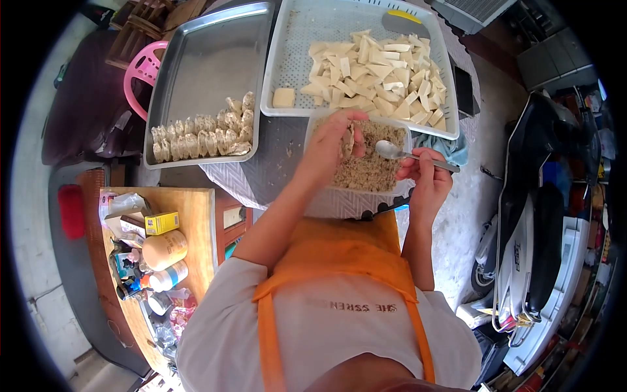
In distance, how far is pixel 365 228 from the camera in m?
0.438

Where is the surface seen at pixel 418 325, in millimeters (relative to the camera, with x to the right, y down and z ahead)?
(120, 142, 186)

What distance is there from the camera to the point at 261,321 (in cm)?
17.5

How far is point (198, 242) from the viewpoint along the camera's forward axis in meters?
0.577

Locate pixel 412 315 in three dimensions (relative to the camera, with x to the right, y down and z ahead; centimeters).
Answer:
(11.8, 13.6, 20.2)

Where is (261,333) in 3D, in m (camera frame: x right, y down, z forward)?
(-0.054, 0.124, 0.163)

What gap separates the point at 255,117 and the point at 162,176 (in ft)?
4.009

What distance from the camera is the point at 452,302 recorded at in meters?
1.216

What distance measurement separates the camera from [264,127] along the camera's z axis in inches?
16.41

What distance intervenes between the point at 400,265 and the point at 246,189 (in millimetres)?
349

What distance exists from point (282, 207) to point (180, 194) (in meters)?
0.501

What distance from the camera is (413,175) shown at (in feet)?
1.020

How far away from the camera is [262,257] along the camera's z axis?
0.316 m

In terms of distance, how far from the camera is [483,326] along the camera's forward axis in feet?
3.015

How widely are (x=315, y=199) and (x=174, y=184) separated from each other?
119.7 centimetres

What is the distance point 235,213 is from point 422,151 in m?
0.834

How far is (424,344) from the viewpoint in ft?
0.525

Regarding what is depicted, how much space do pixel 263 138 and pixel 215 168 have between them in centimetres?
13.5
